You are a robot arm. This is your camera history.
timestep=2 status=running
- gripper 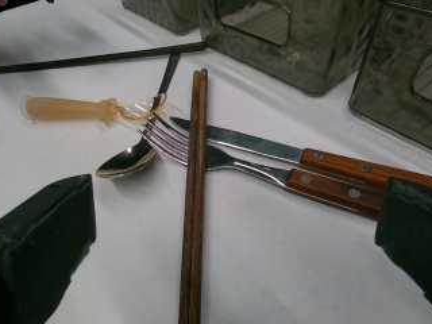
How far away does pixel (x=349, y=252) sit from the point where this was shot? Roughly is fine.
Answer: About 6 inches.
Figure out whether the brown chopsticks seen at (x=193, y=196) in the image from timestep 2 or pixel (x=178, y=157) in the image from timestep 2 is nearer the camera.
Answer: The brown chopsticks seen at (x=193, y=196) in the image from timestep 2.
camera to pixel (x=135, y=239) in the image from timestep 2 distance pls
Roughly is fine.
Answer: About 7 inches.
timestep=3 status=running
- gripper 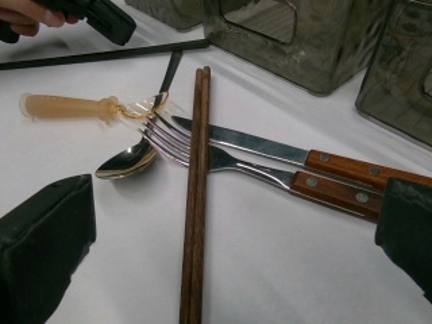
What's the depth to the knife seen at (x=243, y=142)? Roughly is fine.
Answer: About 8 inches.
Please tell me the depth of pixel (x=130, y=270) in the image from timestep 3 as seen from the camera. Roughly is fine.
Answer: About 6 inches.
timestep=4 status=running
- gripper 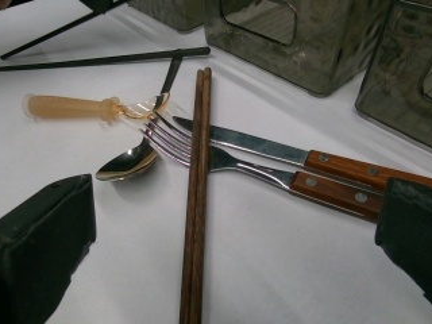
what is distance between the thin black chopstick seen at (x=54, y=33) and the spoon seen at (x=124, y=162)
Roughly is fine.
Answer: About 11 inches.
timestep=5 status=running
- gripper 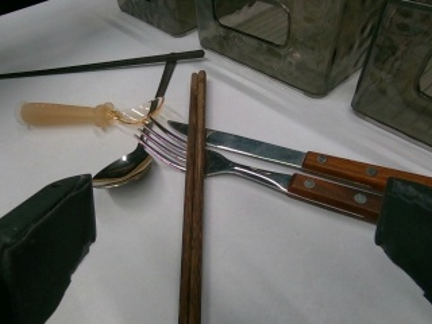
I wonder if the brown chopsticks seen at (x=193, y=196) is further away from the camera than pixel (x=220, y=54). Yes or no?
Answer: No.
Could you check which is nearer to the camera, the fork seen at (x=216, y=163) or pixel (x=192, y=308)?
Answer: Pixel (x=192, y=308).
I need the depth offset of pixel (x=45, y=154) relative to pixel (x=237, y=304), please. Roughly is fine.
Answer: About 3 inches.
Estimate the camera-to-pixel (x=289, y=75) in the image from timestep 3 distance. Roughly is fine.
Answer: About 9 inches.
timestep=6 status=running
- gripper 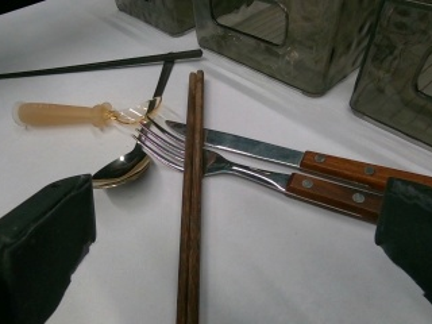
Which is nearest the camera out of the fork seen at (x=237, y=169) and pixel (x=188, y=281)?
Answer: Pixel (x=188, y=281).
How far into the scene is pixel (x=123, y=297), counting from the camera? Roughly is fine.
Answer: About 6 inches.
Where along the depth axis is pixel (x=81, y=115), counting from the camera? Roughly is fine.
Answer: About 9 inches.
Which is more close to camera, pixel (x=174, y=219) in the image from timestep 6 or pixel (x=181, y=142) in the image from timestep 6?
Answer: Pixel (x=174, y=219) in the image from timestep 6.
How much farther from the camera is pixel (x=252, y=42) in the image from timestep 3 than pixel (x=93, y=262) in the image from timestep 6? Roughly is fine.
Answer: 4 inches.
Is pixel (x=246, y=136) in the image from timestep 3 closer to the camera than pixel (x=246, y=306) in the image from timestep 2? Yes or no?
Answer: No.
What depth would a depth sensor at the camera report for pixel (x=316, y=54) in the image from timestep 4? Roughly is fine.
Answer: About 8 inches.
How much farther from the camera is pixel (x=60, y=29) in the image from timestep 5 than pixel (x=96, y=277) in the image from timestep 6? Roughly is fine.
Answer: 9 inches.
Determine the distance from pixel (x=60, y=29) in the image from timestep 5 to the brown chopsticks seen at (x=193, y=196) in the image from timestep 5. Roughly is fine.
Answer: About 14 inches.
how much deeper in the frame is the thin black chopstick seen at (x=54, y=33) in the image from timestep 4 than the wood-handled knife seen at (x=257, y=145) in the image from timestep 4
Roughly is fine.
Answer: About 6 inches.
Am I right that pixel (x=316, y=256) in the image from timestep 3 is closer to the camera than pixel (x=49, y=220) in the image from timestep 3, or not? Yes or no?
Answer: No.
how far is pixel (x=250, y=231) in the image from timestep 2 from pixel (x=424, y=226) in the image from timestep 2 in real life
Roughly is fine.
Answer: About 4 inches.
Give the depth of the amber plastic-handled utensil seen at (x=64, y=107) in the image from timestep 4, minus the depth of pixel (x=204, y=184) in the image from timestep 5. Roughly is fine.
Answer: 2 inches.
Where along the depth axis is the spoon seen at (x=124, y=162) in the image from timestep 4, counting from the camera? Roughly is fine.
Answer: About 7 inches.
